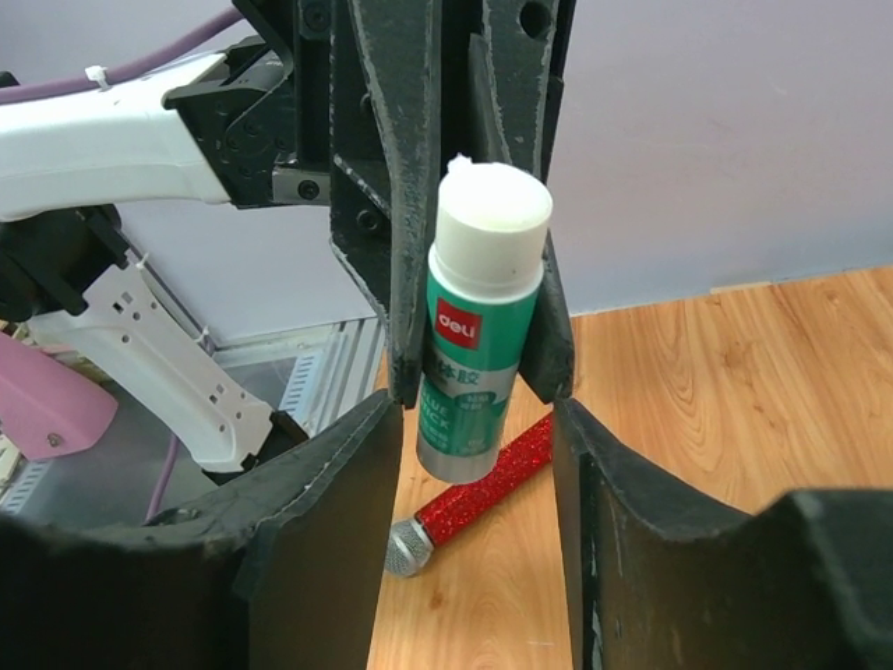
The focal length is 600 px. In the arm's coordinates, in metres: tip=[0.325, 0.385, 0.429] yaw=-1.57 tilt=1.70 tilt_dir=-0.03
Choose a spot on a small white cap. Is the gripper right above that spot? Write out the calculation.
Small white cap: pixel (494, 198)
Where the gripper would land: (475, 403)
Gap right in the image ≈ 0.020 m
Gap up in the image ≈ -0.021 m, after correcting for the viewing angle (in raw pixels, the point is above the landing spot)
Image right, in the arm's axes = (cos(yaw), sin(yaw)) = (cos(-1.57), sin(-1.57)) = (0.001, -1.000)
Image up, in the arm's axes = (-sin(yaw), cos(yaw)) = (1.000, 0.001)
Move = gap right × image right + gap up × image up = 0.020 × (0.001, -1.000) + (-0.021) × (1.000, 0.001) = (-0.021, -0.020) m
Target = tip + move = (0.325, 0.385) + (-0.021, -0.020) = (0.304, 0.365) m
Distance to move = √((-0.021)² + (-0.020)²) = 0.029 m
Lined up (within 0.02 m)? 0.029 ≥ 0.02, so no
